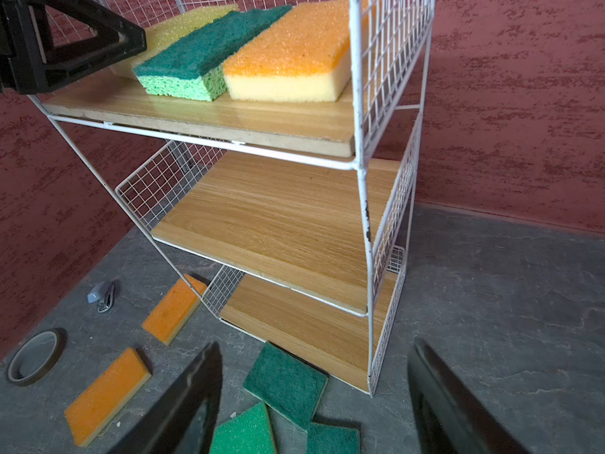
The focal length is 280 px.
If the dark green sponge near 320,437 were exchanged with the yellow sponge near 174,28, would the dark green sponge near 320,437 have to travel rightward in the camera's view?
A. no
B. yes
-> A
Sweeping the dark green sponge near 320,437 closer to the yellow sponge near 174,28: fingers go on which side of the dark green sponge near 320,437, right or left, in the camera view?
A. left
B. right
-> B
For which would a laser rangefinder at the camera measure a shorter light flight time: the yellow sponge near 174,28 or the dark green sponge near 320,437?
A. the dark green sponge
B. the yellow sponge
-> B
